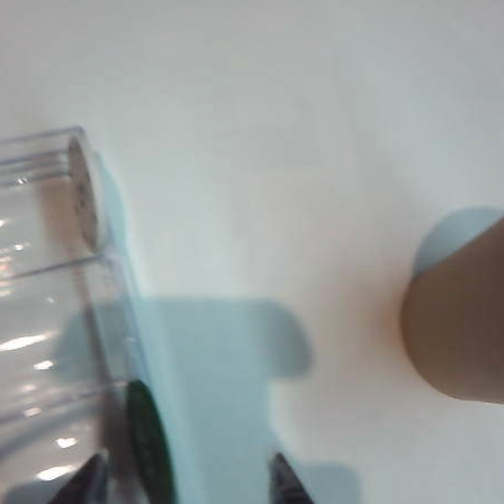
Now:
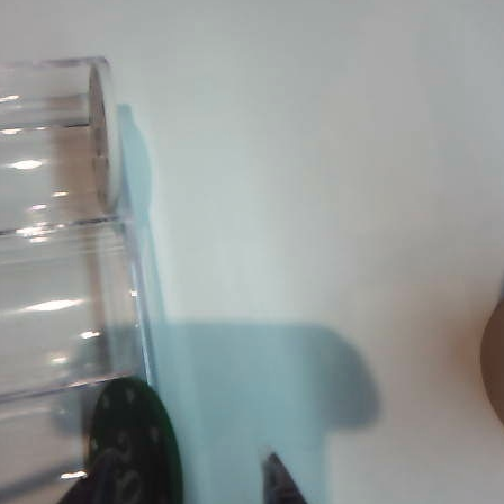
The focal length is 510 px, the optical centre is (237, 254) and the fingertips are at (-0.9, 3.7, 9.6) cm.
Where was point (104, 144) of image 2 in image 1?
[89, 201]
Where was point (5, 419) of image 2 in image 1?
[26, 428]
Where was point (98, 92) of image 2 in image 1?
[80, 157]
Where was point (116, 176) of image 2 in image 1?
[103, 226]
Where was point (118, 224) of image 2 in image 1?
[105, 260]
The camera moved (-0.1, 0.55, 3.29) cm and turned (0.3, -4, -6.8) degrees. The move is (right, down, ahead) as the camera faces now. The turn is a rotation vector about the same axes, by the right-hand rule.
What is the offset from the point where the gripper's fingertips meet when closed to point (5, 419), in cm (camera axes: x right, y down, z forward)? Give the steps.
In image 1: (26, 428)
Lens distortion: small
Without the rotation = (26, 428) rotated by (-0.3, 4, 6.8) degrees = (48, 403)
Shift in x = 48 − 5 = 43 px
Pixels from centre = 48 − 237 = -189 px
Depth = (focal length × move right − pixels from centre × move ahead) ÷ shift = (510 × (-0.1) − (-189) × 3.29) ÷ 43 = (-51 − (-621.81)) ÷ 43 = 570.81 ÷ 43 = 13.3 cm
Right of the camera = (x − centre x) × depth ÷ focal length = (5 − 237) × 13.3 ÷ 510 = -6.1 cm
Down from the camera = (y − centre y) × depth ÷ focal length = (419 − 254) × 13.3 ÷ 510 = 4.3 cm
Offset = (right, down, depth) − fingertips = (-6.1, 4.3, 13.3) − (-0.9, 3.7, 9.6) = (-5.2, 0.6, 3.7) cm
Between the fingers? no
